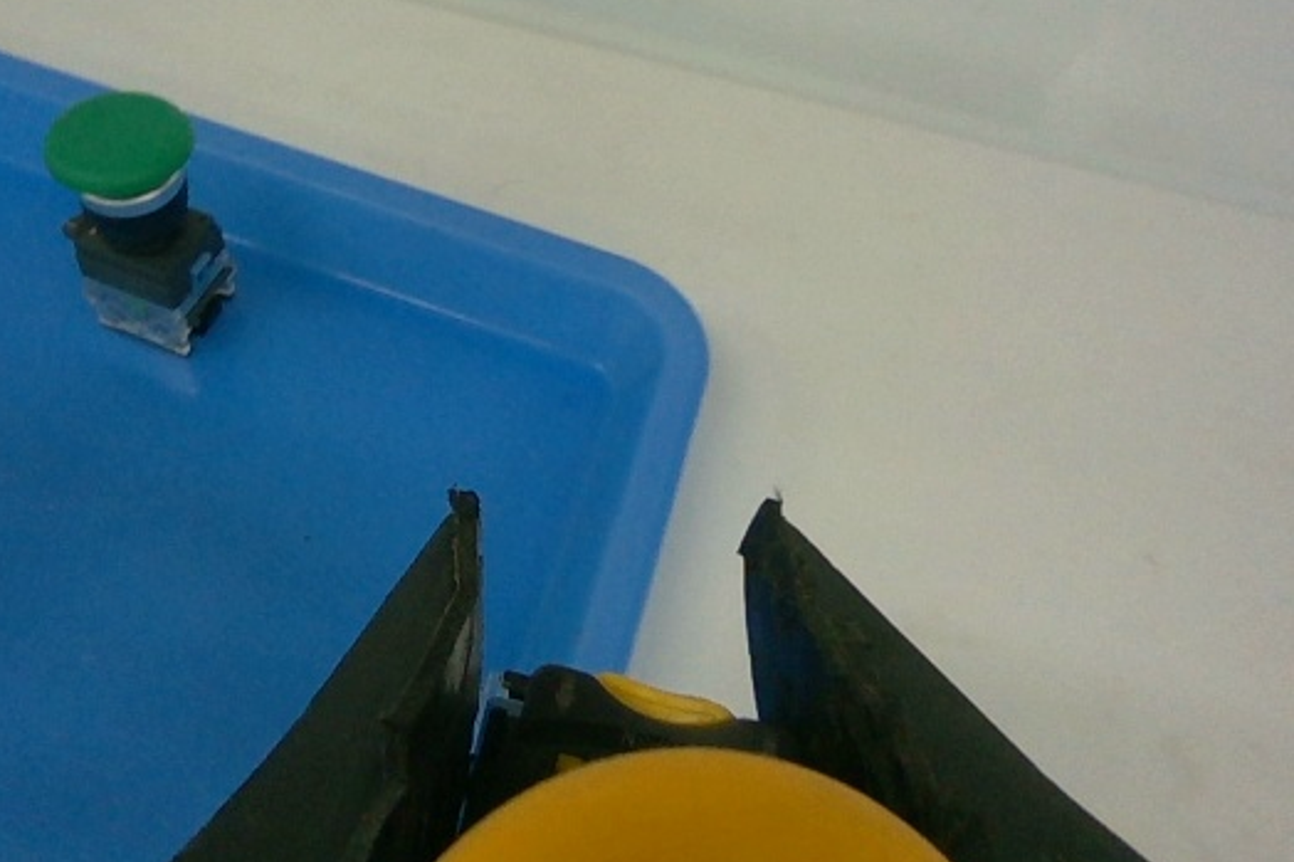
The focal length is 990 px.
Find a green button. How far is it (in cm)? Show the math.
Position in the image: (117, 144)
Edge pixels: (45, 145), (193, 145)
Span in pixels = 193 - 45 = 148 px
Real span: about 3.7 cm
Distance = focal length * real span / span in pixels = 990 * 3.7 / 148 = 24.8 cm
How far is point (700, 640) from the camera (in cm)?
26.9
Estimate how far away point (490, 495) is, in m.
0.287
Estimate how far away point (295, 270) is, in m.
0.328
